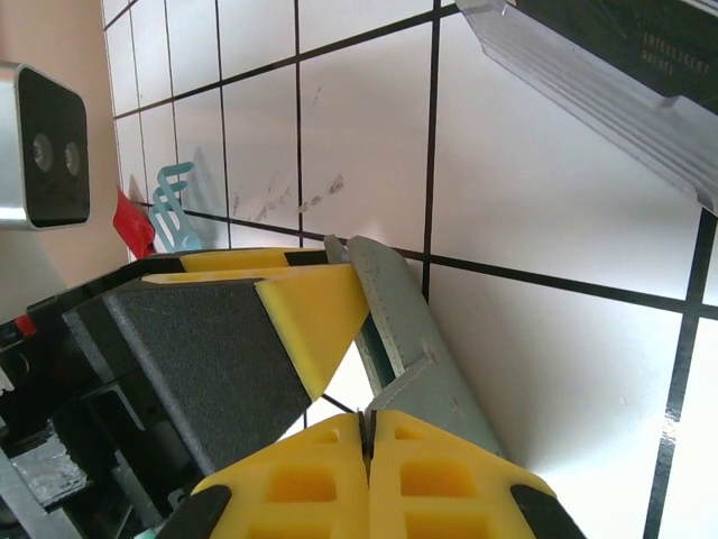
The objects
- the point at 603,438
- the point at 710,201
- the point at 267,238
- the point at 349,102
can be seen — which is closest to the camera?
the point at 710,201

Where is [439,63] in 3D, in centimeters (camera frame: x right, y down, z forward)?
(3.3, -8.6, 18.0)

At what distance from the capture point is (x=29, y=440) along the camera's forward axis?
10.8 cm

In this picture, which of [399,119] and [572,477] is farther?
[399,119]

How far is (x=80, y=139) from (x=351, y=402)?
188mm

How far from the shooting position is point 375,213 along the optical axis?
8.72 inches

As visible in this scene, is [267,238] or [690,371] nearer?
[690,371]

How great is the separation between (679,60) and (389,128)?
0.13 metres

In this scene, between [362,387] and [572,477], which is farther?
[362,387]

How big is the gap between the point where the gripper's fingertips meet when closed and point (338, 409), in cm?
18.5

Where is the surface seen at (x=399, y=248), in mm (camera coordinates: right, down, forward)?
(20, -12, 212)

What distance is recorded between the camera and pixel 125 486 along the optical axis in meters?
0.12

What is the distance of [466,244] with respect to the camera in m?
0.18

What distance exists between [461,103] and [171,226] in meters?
0.28

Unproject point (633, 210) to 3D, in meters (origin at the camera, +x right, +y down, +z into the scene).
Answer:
(0.085, -0.020, 0.135)

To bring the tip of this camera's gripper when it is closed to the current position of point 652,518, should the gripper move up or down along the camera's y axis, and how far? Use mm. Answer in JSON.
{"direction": "down", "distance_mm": 45}

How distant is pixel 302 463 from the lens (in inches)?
2.76

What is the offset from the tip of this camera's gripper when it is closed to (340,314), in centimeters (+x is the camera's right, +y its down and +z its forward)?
(-0.8, -2.2, 4.1)

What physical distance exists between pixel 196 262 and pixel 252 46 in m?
0.18

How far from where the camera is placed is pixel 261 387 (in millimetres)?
115

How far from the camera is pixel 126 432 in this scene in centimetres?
12.0

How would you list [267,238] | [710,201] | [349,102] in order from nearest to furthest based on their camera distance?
[710,201], [349,102], [267,238]

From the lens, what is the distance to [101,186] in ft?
1.95

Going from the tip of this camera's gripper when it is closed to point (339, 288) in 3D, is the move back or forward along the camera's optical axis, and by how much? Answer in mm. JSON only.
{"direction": "forward", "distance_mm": 43}

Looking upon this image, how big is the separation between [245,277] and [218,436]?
0.04m

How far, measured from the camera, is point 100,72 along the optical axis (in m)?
0.55

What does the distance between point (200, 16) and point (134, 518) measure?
0.34m
